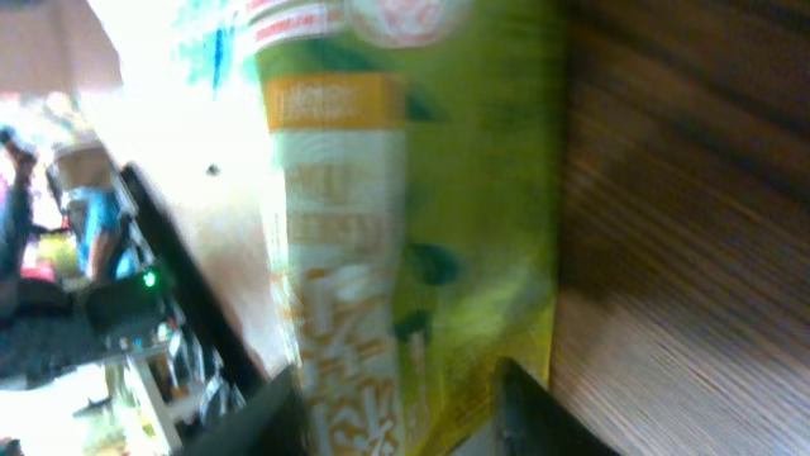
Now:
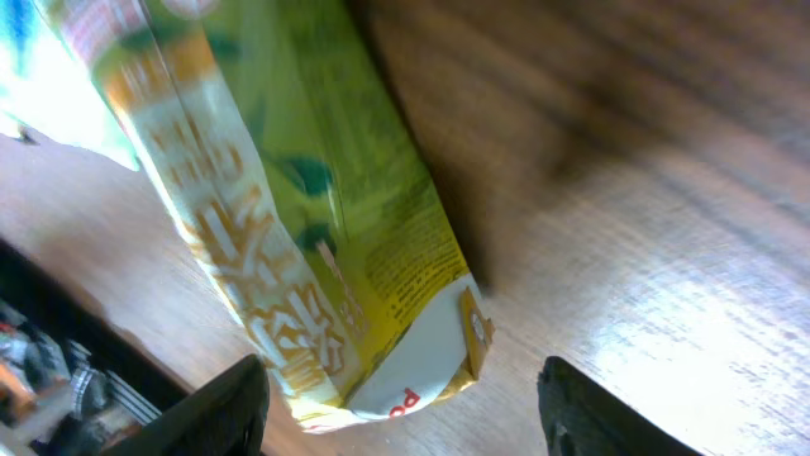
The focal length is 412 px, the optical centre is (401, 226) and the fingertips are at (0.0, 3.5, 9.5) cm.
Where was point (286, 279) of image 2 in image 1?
[369, 368]
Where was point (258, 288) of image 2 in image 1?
[337, 371]
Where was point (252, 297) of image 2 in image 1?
[327, 379]
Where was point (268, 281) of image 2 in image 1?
[350, 366]
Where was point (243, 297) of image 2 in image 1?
[319, 376]
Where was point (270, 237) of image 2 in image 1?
[370, 318]
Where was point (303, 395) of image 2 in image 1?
out of view
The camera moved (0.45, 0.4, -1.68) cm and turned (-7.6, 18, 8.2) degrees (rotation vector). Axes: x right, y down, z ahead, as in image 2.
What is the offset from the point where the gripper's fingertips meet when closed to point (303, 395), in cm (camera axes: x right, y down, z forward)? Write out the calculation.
In image 1: out of view, so can't triangulate
Depth by eye ≈ 9.2 cm
Right of the camera = (x − centre x) × depth / focal length = (303 − 401) × 9.2 / 412 = -2.2 cm
Down from the camera = (y − centre y) × depth / focal length = (395 − 226) × 9.2 / 412 = 3.8 cm
Offset = (right, down, depth) − fingertips = (-2.2, 3.8, 9.2) − (0.0, 3.5, 9.5) = (-2.2, 0.3, -0.3) cm
Between the fingers? maybe
